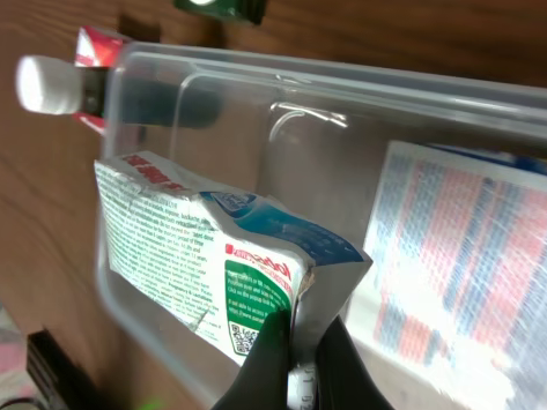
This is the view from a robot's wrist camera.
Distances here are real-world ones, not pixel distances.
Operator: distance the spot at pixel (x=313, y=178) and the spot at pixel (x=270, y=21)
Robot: 4.2 inches
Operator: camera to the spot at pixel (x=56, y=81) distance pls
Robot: 8.3 inches
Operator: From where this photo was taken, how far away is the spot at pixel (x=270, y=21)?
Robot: 9.5 inches
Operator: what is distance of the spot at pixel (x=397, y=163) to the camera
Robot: 6.3 inches
